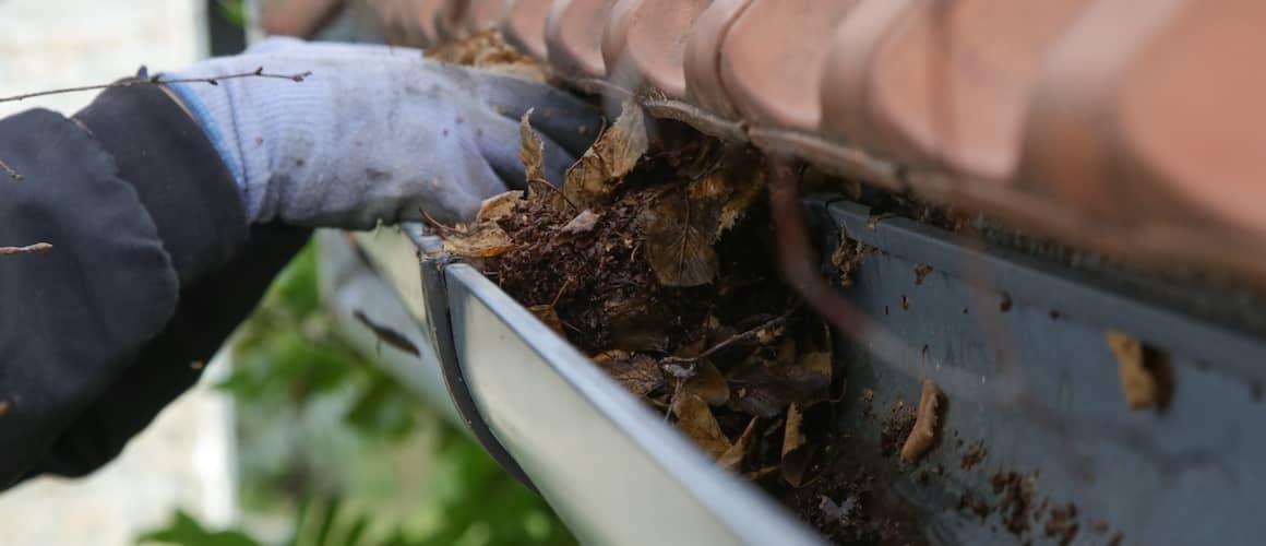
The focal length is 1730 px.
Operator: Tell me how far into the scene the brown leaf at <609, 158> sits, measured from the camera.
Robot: 73.0 cm.
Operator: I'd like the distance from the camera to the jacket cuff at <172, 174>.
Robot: 83.1 cm.
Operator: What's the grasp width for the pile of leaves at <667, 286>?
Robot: 10.2 cm.
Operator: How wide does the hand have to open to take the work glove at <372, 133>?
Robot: 9.0 cm.
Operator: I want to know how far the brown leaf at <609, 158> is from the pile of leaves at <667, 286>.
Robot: 6.2 cm.
